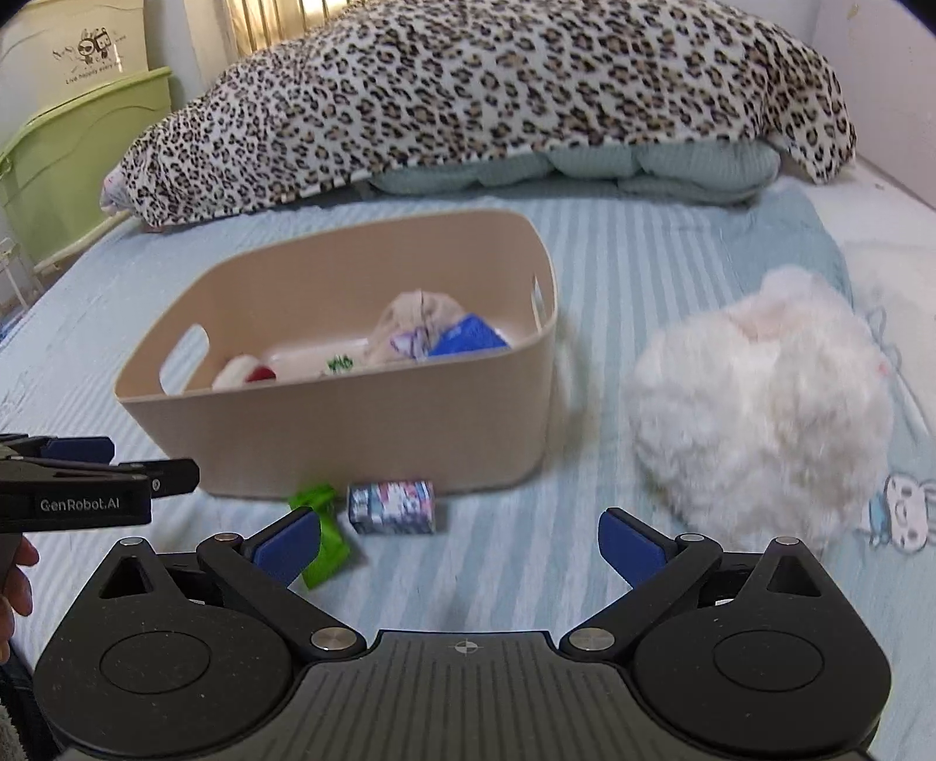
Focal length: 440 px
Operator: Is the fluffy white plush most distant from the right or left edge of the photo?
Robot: left
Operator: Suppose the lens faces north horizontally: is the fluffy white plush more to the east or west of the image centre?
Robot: east
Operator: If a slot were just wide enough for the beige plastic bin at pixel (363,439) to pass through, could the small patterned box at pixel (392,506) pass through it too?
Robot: yes
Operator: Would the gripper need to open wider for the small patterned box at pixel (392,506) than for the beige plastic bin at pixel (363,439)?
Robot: no
